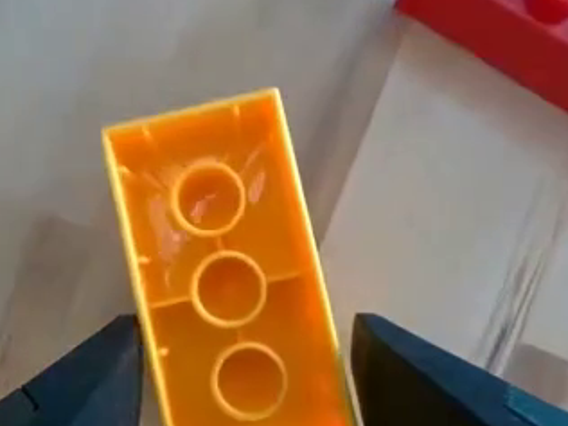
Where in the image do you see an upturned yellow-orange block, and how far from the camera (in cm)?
(229, 290), 10.0 cm

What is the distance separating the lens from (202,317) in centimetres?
9.7

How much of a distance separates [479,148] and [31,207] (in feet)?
0.31

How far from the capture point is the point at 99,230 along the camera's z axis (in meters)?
0.12

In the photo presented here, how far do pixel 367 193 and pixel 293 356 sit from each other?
40mm

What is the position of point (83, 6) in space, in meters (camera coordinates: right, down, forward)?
(-0.044, -0.045, 0.124)

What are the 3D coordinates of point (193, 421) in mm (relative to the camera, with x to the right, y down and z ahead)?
(-16, 36, 97)

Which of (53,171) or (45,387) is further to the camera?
(53,171)

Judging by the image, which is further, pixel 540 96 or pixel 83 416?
pixel 540 96

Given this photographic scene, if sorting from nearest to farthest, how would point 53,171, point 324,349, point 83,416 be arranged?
point 83,416 < point 324,349 < point 53,171

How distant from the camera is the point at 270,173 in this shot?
10.2 cm

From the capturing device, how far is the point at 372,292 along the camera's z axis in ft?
0.40

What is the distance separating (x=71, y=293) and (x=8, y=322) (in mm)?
15

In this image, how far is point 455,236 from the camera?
124 mm

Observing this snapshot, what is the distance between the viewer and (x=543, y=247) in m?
0.12

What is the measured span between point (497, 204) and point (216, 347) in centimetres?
6.5

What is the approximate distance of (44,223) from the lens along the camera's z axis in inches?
4.65

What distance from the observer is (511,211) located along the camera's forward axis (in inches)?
4.95
